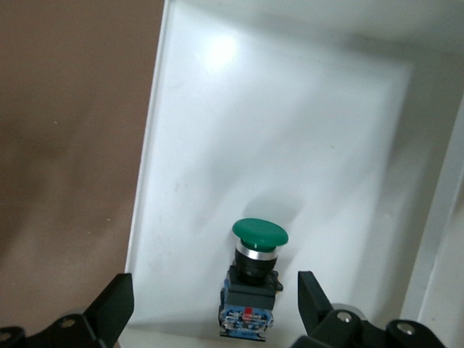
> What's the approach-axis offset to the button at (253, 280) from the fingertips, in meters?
0.021 m.
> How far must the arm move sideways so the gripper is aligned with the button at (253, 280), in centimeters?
Right by 2.4 cm.
